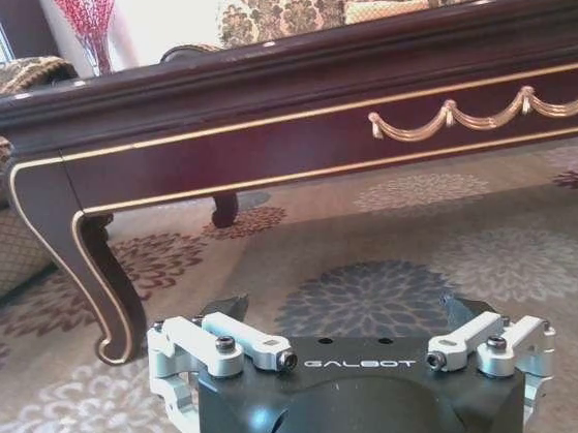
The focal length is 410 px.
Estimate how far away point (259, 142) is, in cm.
62.3
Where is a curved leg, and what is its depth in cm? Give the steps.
Pixel: (72, 237)
Edge pixels: (28, 162), (136, 353)
Apparent size = √((136 − 28)² + (353 − 162)²) = 219 px
Physical size ≈ 40.0 cm
Distance = focal length × physical size / apparent size = 410 × 40.0 / 219 = 74.9 cm
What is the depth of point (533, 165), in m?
1.470
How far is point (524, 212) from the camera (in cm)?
110.7
